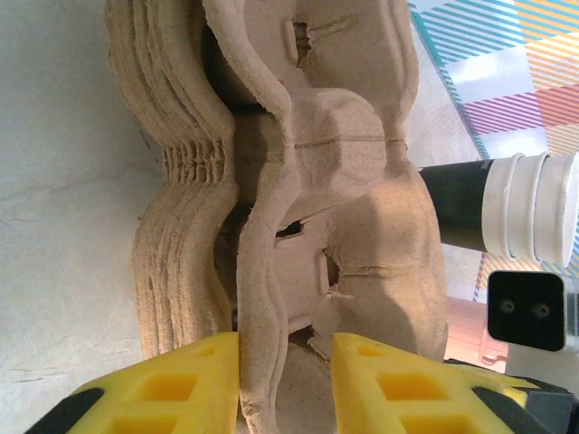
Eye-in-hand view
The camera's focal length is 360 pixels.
The distance from the camera to point x=245, y=62 is 8 cm.
Point x=26, y=305 lies at roughly 14 cm from the camera.
Of point x=383, y=368 and point x=188, y=34, the one sitting further away is point x=188, y=34.
The camera depth at point x=207, y=270 is 11 cm.
In camera coordinates, point x=463, y=293 has a depth of 55 cm.
